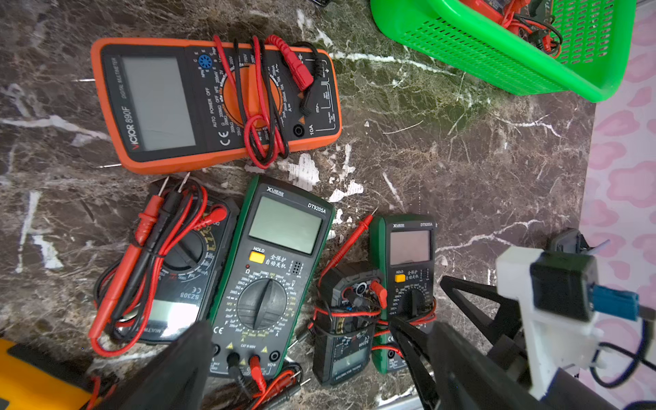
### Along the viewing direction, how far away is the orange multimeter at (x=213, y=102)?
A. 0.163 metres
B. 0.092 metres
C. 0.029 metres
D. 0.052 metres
A

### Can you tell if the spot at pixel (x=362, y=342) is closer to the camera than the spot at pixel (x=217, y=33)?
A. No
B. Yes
A

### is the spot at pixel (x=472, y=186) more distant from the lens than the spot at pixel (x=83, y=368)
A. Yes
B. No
A

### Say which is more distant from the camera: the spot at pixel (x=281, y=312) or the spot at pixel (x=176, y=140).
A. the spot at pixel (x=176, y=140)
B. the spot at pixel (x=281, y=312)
B

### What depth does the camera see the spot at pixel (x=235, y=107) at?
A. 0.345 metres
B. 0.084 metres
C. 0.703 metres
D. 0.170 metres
D

